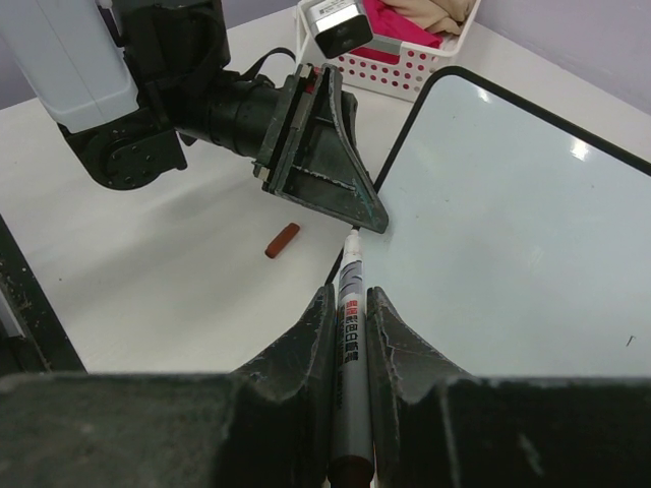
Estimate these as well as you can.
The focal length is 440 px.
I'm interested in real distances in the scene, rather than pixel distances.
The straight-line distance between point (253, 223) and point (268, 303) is nine centimetres.
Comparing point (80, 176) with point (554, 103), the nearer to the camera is point (80, 176).
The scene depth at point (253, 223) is forty-five centimetres.
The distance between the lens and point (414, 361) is eight centimetres.
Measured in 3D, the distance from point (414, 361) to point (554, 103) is sixty-one centimetres.
